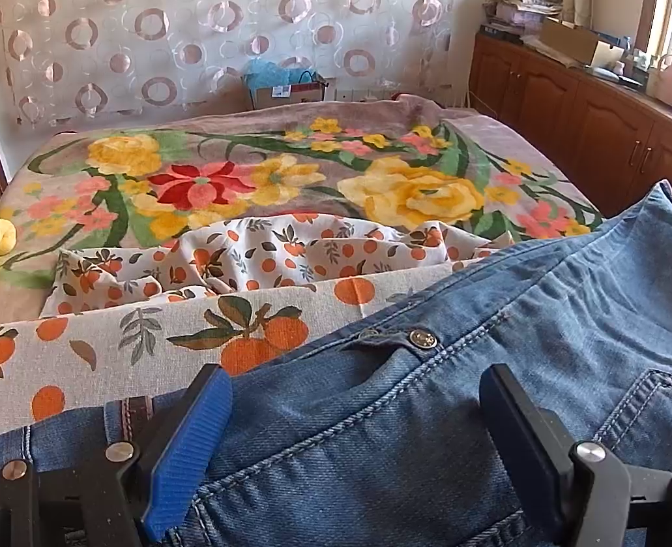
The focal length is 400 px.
the orange-print sheet near <58, 348> distance from viewpoint ... 17.2 centimetres
the spot at pixel <384, 206> distance from viewpoint ... 79.1 centimetres
the spot at pixel <280, 43> distance from viewpoint ... 160.0 centimetres
